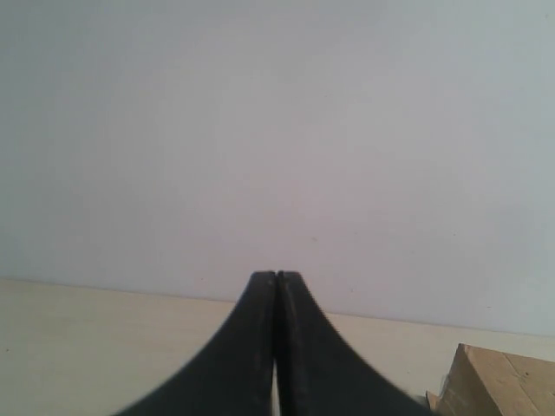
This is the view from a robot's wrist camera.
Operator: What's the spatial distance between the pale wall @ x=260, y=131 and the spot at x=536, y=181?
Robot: 17.9 inches
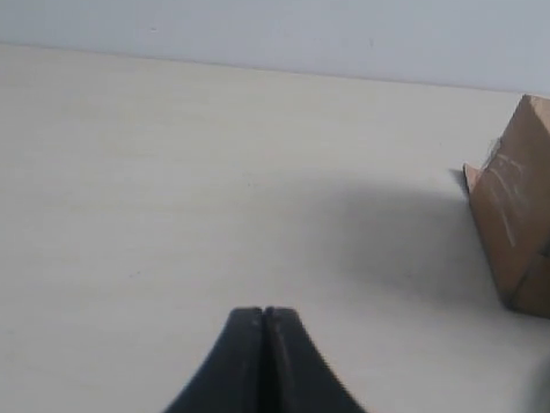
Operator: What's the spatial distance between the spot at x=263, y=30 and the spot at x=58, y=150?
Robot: 11.5 inches
